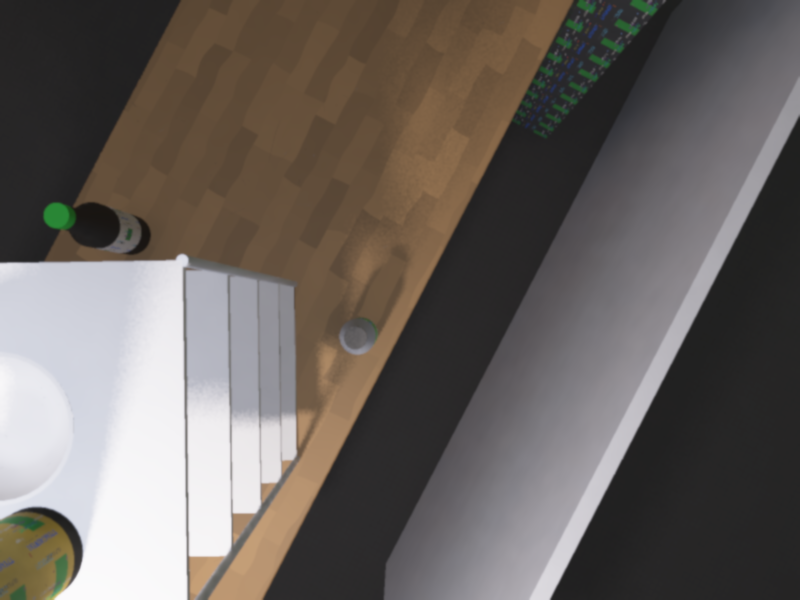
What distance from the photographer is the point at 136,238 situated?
3.317 feet

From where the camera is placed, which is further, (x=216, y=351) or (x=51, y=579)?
(x=216, y=351)

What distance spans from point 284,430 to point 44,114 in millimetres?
1344

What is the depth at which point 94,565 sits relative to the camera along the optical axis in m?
0.515

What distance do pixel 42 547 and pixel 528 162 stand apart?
1627 millimetres

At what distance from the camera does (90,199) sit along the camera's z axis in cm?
106.5

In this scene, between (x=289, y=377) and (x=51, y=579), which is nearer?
(x=51, y=579)

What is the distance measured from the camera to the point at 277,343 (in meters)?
0.920

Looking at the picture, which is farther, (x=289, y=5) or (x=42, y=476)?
(x=289, y=5)

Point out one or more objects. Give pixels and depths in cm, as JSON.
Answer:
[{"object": "bottle", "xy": [100, 227], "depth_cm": 90.5}]

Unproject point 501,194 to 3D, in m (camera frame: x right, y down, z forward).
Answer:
(0.273, -0.284, 1.890)

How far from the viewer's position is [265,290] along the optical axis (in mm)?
920

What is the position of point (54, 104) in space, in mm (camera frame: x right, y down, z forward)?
(-931, -527, 1894)

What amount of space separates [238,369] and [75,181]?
1.365 metres

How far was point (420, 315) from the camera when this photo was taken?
6.192 ft

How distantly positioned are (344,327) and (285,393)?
17.4 cm

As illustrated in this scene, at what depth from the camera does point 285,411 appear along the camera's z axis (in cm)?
105.3

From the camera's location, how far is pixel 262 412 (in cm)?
91.9
